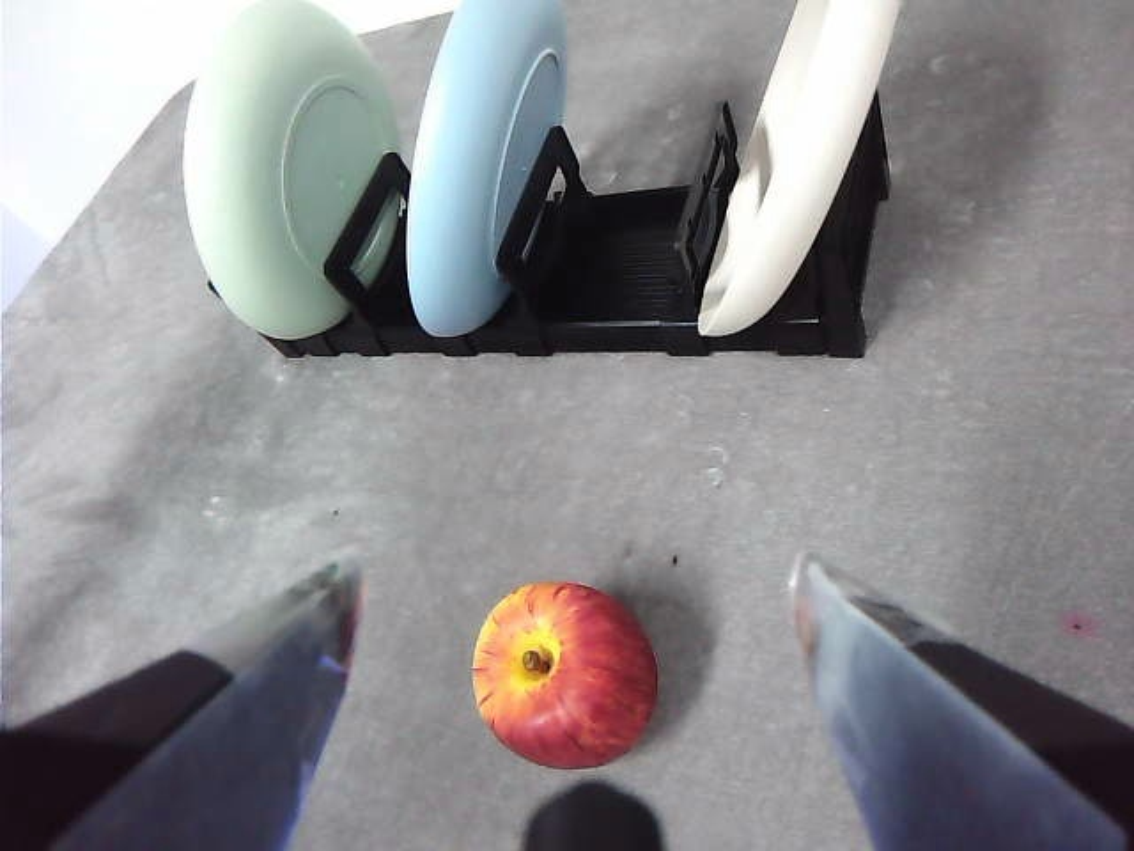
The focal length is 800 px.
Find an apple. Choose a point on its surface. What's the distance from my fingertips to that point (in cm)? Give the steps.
Where the fingertips would meet: at (580, 577), depth ≈ 13.4 cm
Apple: at (564, 672), depth ≈ 29.4 cm
Ahead = object depth - fingertip depth = 29.4 - 13.4 = 16.0 cm
Right of the fingertips ≈ -0.6 cm
Down from the fingertips ≈ 6.6 cm
Total distance = √(ahead² + right² + down²) = √(16.0² + (-0.6)² + 6.6²) = 17.3 cm
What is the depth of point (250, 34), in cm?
39.8
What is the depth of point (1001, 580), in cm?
30.9
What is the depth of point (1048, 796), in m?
0.074
